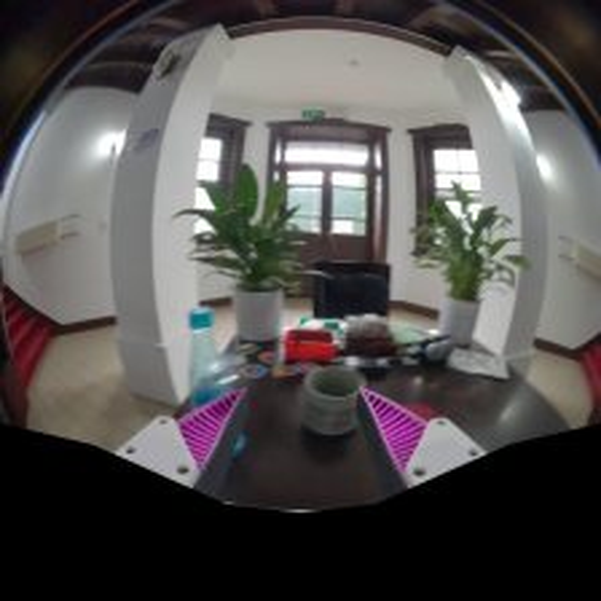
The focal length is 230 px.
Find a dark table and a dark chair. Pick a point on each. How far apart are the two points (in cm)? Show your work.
Dark table: at (283, 462), depth: about 28.8 cm
Dark chair: at (347, 288), depth: about 124.3 cm
Offset in the image plane: about 40.8 cm
Depth offset = 124.3 - 28.8 = 95.5 cm
Distance = sqrt(offset in the image plane^2 + depth offset^2) = sqrt(40.8^2 + 95.5^2) = 103.9 cm
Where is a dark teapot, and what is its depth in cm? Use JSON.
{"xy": [371, 334], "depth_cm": 64.8}
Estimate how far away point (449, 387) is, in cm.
44.2
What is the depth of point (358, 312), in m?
1.257
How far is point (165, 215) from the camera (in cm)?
106.8
